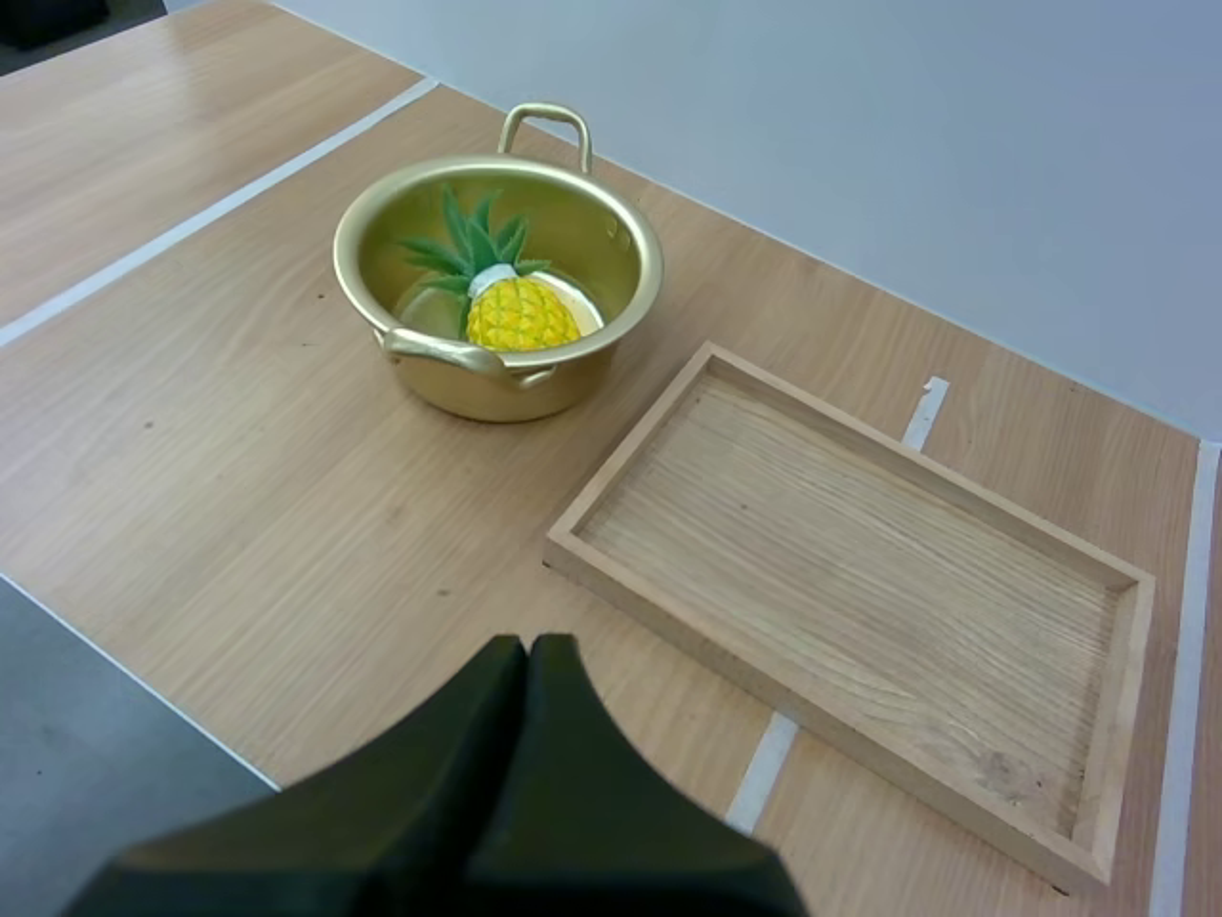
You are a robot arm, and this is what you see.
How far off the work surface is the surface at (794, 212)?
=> 0.023m
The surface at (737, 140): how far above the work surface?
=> 0.056m
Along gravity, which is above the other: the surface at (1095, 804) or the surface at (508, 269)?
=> the surface at (508, 269)
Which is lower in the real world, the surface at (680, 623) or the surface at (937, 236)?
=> the surface at (680, 623)
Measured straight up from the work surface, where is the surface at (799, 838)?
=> 0.000m
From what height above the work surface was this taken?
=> 0.322m
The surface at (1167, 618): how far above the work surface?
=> 0.000m
